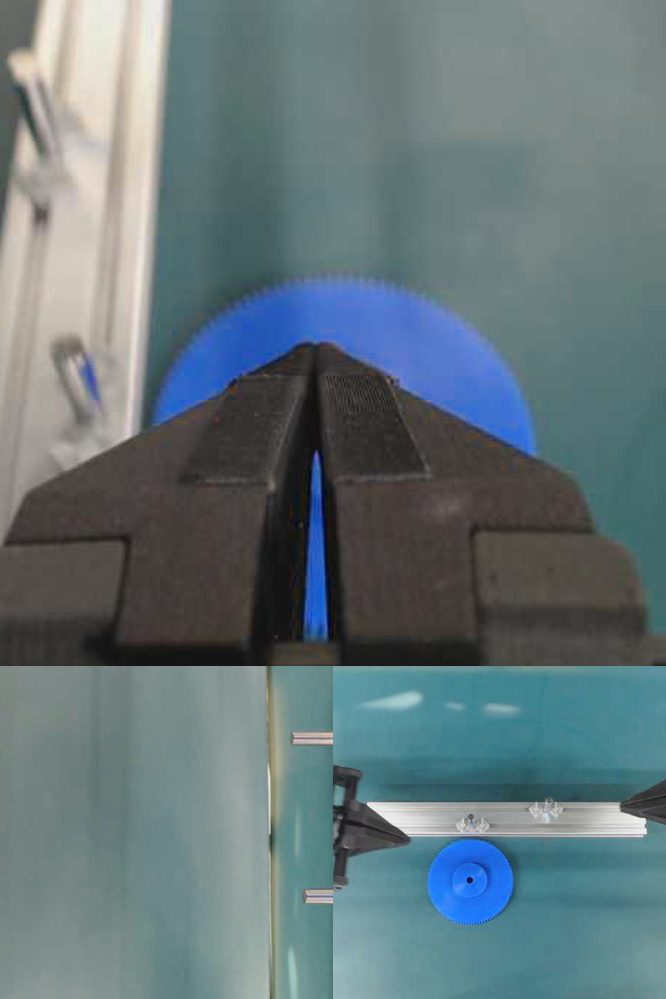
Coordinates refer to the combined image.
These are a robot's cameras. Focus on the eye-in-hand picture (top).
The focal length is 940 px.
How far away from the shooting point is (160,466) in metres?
0.103

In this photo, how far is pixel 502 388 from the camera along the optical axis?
39.9 cm

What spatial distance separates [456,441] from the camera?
0.109 meters

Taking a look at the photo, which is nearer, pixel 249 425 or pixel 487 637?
pixel 487 637

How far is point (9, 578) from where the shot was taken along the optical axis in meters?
0.086

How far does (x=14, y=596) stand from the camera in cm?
8.3

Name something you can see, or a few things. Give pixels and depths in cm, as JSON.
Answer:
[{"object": "gear", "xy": [435, 353], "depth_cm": 40.6}, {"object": "shaft", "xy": [30, 105], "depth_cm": 39.4}]

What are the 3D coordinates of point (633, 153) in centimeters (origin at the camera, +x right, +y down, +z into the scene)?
(15.4, -9.2, 47.7)

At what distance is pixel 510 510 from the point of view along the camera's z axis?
90mm

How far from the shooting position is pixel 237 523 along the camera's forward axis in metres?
0.095

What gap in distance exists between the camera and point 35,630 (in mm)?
78

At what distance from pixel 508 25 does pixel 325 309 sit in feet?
0.721

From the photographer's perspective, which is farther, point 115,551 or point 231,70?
point 231,70

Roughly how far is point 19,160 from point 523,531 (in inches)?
14.97

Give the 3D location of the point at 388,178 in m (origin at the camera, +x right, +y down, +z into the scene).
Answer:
(0.027, -0.075, 0.452)

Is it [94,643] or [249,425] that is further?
[249,425]

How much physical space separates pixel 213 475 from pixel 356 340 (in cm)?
30.5

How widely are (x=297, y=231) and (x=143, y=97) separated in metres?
0.102
